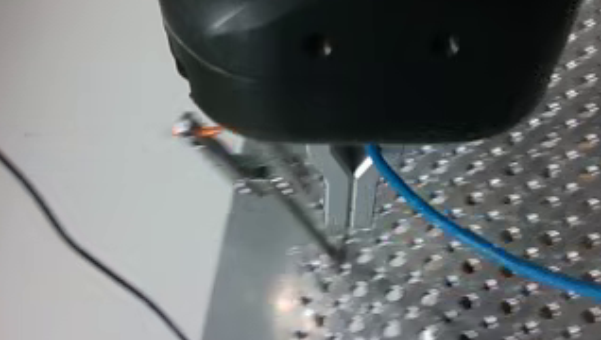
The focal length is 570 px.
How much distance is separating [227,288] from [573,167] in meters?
0.21

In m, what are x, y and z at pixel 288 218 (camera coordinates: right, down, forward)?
(-0.008, 0.030, 0.359)

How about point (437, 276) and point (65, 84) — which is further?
point (65, 84)

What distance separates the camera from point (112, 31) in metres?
1.30

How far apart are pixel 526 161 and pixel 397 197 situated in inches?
3.00

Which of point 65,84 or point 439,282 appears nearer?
point 439,282

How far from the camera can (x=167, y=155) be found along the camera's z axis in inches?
43.36

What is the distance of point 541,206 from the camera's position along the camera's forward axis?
31.9cm

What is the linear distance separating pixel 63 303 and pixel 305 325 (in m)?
0.85

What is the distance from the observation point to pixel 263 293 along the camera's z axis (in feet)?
1.13

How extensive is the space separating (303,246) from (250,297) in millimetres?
44

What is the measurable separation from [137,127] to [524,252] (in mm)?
973

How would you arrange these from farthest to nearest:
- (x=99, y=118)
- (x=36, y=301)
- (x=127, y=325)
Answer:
(x=99, y=118), (x=36, y=301), (x=127, y=325)

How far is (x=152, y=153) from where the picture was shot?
1.12 meters

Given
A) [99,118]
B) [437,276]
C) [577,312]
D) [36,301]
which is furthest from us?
[99,118]

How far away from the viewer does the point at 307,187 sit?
36.3 cm

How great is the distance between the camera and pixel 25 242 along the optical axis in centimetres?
113.6

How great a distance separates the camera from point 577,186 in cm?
31.8

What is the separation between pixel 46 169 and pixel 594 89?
1.09 meters

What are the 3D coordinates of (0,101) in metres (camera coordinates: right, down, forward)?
(-0.673, -0.155, 1.309)

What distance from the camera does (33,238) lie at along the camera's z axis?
1.13m

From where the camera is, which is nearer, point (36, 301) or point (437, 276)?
point (437, 276)

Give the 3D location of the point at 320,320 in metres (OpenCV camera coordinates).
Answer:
(0.012, 0.087, 0.330)
